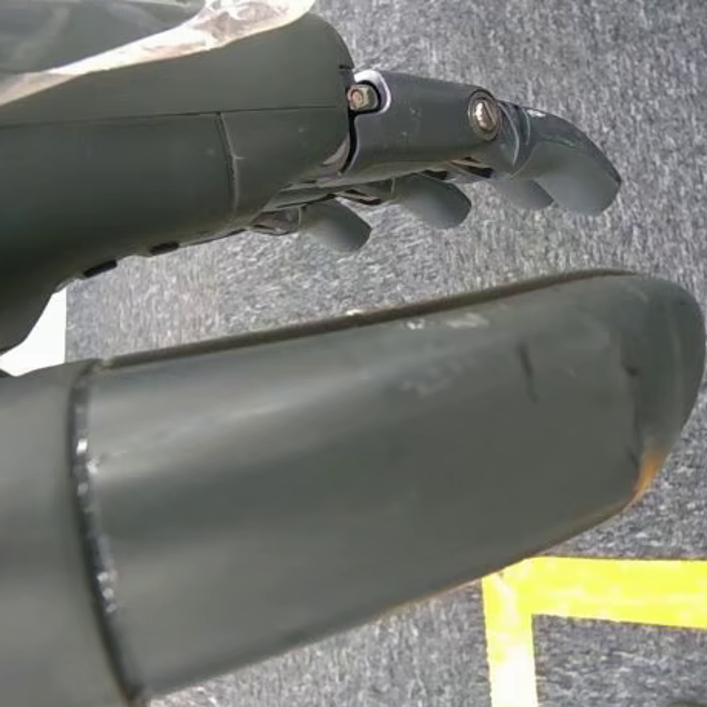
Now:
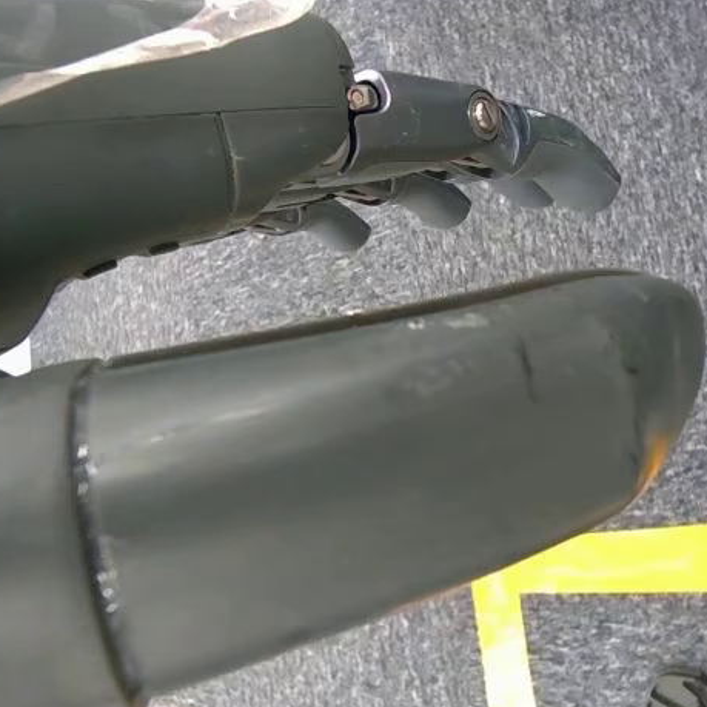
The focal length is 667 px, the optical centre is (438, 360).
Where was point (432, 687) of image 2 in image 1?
[437, 699]
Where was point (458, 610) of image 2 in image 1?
[468, 624]
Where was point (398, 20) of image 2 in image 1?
[443, 29]
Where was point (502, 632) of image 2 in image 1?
[512, 651]
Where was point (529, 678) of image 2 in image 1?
[535, 699]
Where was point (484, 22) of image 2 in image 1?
[529, 36]
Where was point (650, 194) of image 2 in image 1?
[689, 222]
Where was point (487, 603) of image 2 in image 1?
[498, 620]
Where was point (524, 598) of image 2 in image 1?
[535, 619]
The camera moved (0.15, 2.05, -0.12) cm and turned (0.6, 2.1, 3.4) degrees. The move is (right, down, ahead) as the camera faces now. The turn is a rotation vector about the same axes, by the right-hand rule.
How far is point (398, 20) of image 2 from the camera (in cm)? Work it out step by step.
Same point in image 1: (443, 29)
Lens distortion: small
With the camera's turn undone = (443, 29) rotated by (-0.6, -2.1, -3.4) degrees = (399, 38)
Disparity in y = 38 − 20 = 18 px
Pixels from centre = 38 − 360 = -322 px
Depth = (focal length × move down − pixels from centre × move ahead) / disparity = (667 × 2.05 − (-322) × (-0.12)) / 18 = (1367.35 − 38.64) / 18 = 1328.71 / 18 = 73.8 cm
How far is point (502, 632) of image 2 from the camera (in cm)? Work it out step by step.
Same point in image 1: (512, 651)
Lens distortion: small
With the camera's turn undone = (512, 651) rotated by (-0.6, -2.1, -3.4) degrees = (505, 654)
Disparity in y = 654 − 632 = 22 px
Pixels from centre = 654 − 360 = 294 px
Depth = (focal length × move down − pixels from centre × move ahead) / disparity = (667 × 2.05 − 294 × (-0.12)) / 22 = (1367.35 − (-35.28)) / 22 = 1402.63 / 22 = 63.8 cm
